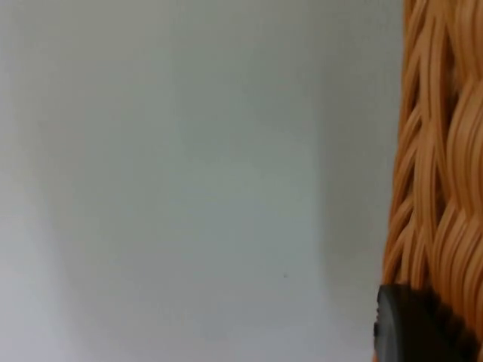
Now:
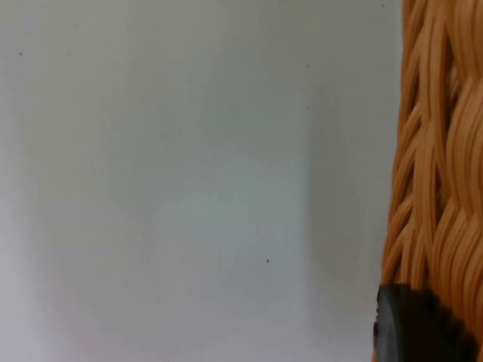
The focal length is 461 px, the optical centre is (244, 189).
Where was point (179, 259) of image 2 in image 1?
[192, 275]
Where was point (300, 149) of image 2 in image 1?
[300, 161]
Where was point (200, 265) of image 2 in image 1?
[213, 279]
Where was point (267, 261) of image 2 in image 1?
[278, 270]
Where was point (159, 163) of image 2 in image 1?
[163, 189]
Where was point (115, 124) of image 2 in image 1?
[118, 159]
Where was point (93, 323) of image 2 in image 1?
[119, 341]
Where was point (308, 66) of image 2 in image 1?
[299, 81]
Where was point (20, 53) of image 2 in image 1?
[26, 107]
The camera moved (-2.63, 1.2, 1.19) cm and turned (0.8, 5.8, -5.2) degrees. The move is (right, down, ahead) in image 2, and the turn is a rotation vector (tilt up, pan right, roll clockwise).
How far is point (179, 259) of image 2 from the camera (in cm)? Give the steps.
In image 1: (192, 275)
Lens distortion: small
With the camera's turn undone = (192, 275) rotated by (-0.8, -5.8, 5.2) degrees = (136, 276)
Parallax in x = 136 - 179 = -43 px
Pixels from centre = 136 - 244 = -108 px
Depth = (focal length · move right - pixels from centre · move ahead) / parallax = (461 · (-2.63) - (-108) · 1.19) / (-43) = (-1212.43 - (-128.52)) / (-43) = -1083.91 / (-43) = 25.2 cm
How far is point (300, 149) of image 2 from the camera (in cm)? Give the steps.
In image 1: (300, 161)
Lens distortion: small
With the camera's turn undone = (300, 161) rotated by (-0.8, -5.8, 5.2) degrees = (255, 171)
Parallax in x = 255 - 300 = -45 px
Pixels from centre = 255 - 244 = 11 px
Depth = (focal length · move right - pixels from centre · move ahead) / parallax = (461 · (-2.63) - 11 · 1.19) / (-45) = (-1212.43 - 13.09) / (-45) = -1225.52 / (-45) = 27.2 cm
